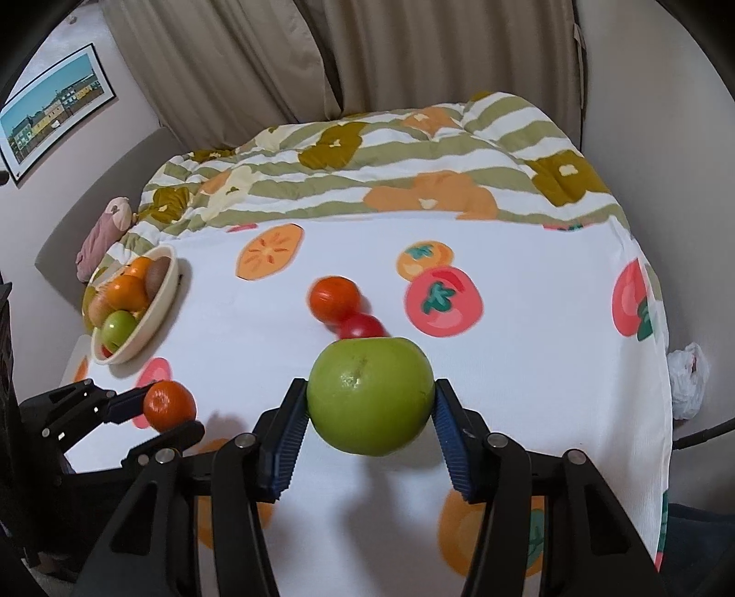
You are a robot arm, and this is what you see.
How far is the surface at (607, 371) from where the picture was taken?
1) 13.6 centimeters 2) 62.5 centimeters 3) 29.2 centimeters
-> 1
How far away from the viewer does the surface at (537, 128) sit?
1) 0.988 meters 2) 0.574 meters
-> 2
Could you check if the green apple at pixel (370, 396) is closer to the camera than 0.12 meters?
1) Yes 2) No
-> 1
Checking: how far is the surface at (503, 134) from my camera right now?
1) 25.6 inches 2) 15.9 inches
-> 1
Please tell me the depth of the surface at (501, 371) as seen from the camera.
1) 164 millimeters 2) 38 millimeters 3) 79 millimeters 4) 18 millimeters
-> 1
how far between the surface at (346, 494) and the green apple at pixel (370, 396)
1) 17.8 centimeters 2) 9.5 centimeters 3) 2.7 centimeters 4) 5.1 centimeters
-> 2
